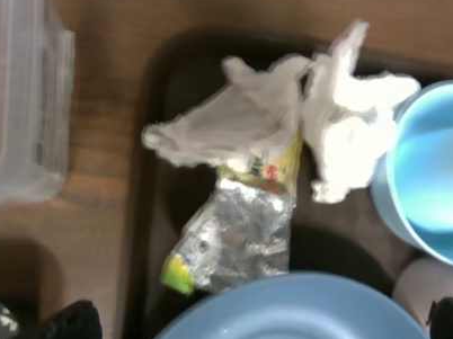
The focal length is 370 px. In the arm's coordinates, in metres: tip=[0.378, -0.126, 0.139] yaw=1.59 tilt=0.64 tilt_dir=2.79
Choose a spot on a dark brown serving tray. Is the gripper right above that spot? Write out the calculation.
Dark brown serving tray: at (344, 243)
Where the gripper would land: (213, 280)
Offset right in the picture: about 0.097 m
Offset up in the picture: about 0.017 m
Picture right, in the arm's axes = (cos(yaw), sin(yaw)) = (cos(1.59), sin(1.59)) = (-0.019, 1.000)
Picture up, in the arm's axes = (-sin(yaw), cos(yaw)) = (-1.000, -0.019)
Move = offset right * picture right + offset up * picture up = 0.097 * (-0.019, 1.000) + 0.017 * (-1.000, -0.019) = (-0.019, 0.097) m
Goal = tip + move = (0.378, -0.126) + (-0.019, 0.097) = (0.359, -0.029) m
Length of the move = sqrt((-0.019)^2 + 0.097^2) = 0.099 m
Lined up (within 0.02 m)? 0.099 >= 0.02, so no
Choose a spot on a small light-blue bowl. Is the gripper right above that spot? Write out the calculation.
Small light-blue bowl: at (452, 104)
Where the gripper would land: (213, 280)
Offset right in the picture: about 0.158 m
Offset up in the picture: about 0.110 m
Picture right, in the arm's axes = (cos(yaw), sin(yaw)) = (cos(1.59), sin(1.59)) = (-0.019, 1.000)
Picture up, in the arm's axes = (-sin(yaw), cos(yaw)) = (-1.000, -0.019)
Move = offset right * picture right + offset up * picture up = 0.158 * (-0.019, 1.000) + 0.110 * (-1.000, -0.019) = (-0.113, 0.156) m
Goal = tip + move = (0.378, -0.126) + (-0.113, 0.156) = (0.265, 0.030) m
Length of the move = sqrt((-0.113)^2 + 0.156^2) = 0.193 m
Lined up (within 0.02 m)? 0.193 >= 0.02, so no
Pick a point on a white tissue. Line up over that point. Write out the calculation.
White tissue: at (348, 125)
Where the gripper would land: (213, 280)
Offset right in the picture: about 0.077 m
Offset up in the picture: about 0.087 m
Picture right, in the arm's axes = (cos(yaw), sin(yaw)) = (cos(1.59), sin(1.59)) = (-0.019, 1.000)
Picture up, in the arm's axes = (-sin(yaw), cos(yaw)) = (-1.000, -0.019)
Move = offset right * picture right + offset up * picture up = 0.077 * (-0.019, 1.000) + 0.087 * (-1.000, -0.019) = (-0.088, 0.075) m
Goal = tip + move = (0.378, -0.126) + (-0.088, 0.075) = (0.290, -0.051) m
Length of the move = sqrt((-0.088)^2 + 0.075^2) = 0.116 m
Lined up already (within 0.02 m)? 0.116 >= 0.02, so no
